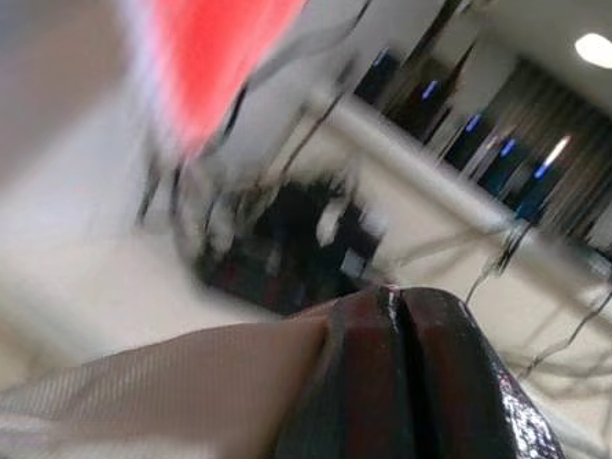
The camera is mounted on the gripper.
Q1. Does the point at (506, 254) lie beyond 61 inches of the camera?
A1. no

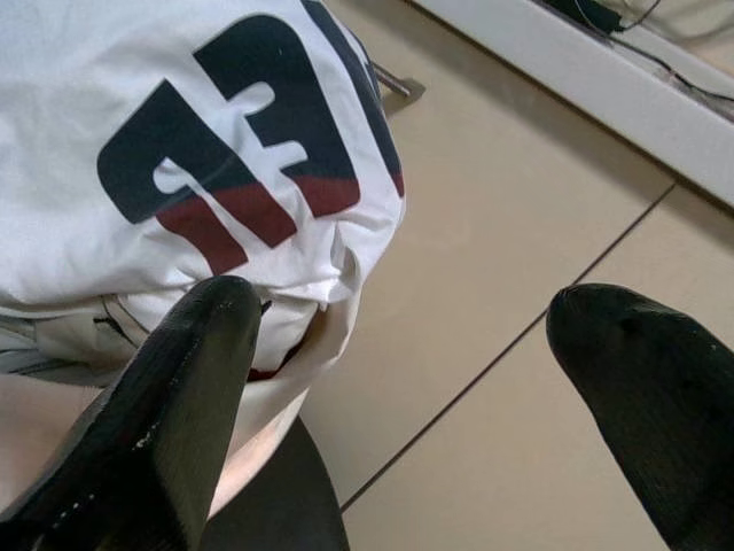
Q2. Does the point at (344, 316) lie beyond 4.1 inches of the camera?
A2. yes

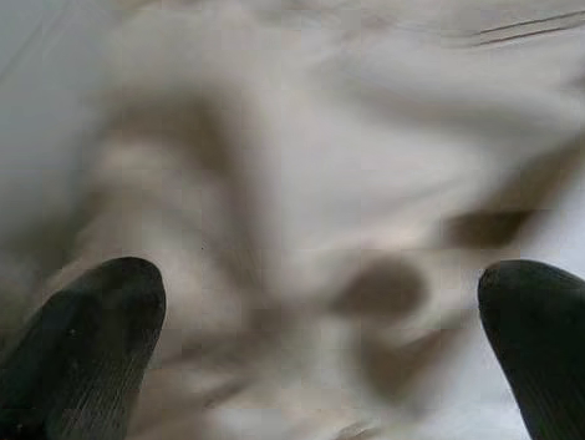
Q3. Does the point at (218, 435) lie beyond 3.5 inches of the camera?
A3. yes

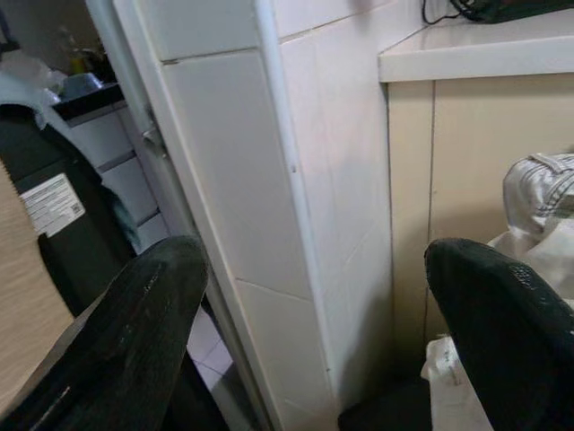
Q4. Does the point at (187, 127) lie beyond 9.3 inches of the camera?
A4. yes

